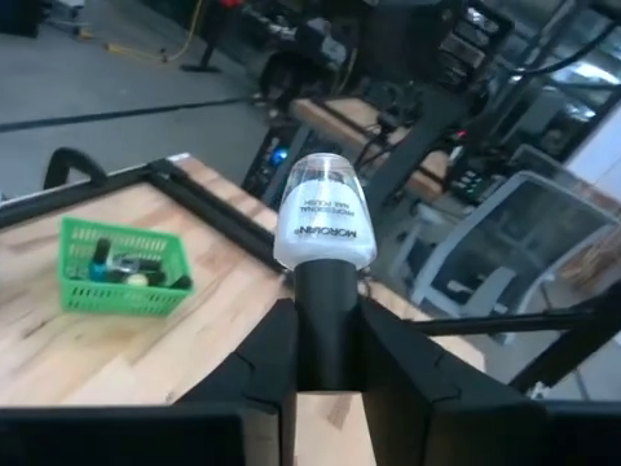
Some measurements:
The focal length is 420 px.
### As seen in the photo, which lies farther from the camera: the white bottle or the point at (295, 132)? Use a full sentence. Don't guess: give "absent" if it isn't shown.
Of the pair the white bottle and the point at (295, 132), the one farther out is the point at (295, 132).

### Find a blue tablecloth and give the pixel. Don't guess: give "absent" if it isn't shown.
absent

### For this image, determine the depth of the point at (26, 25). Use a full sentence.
The point at (26, 25) lies at roughly 316 cm from the camera.

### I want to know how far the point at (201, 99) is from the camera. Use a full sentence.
Measured from the camera, the point at (201, 99) is 405 cm away.

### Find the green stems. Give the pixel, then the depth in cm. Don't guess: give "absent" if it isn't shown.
absent

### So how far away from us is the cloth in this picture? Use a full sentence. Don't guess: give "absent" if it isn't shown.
absent

